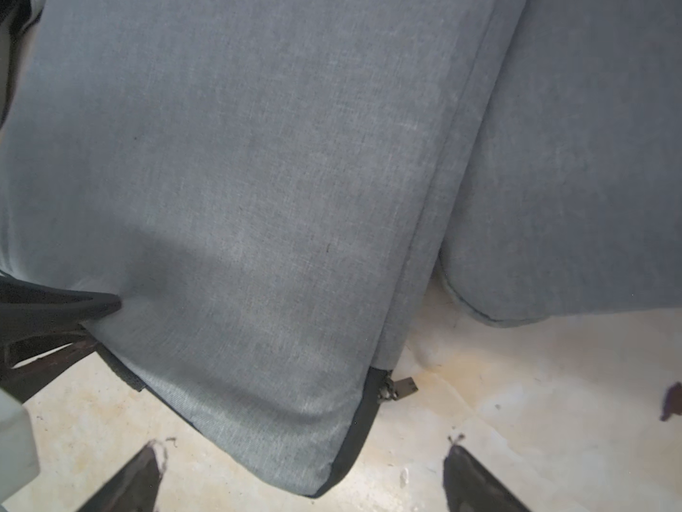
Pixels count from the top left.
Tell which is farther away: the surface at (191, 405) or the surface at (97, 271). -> the surface at (97, 271)
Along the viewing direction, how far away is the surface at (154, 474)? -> around 3.3 inches
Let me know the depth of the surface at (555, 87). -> around 5.5 inches
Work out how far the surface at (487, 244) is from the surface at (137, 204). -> around 7.6 inches
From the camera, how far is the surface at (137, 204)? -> around 7.2 inches
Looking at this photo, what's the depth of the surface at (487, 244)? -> around 6.0 inches
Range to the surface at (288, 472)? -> around 5.4 inches
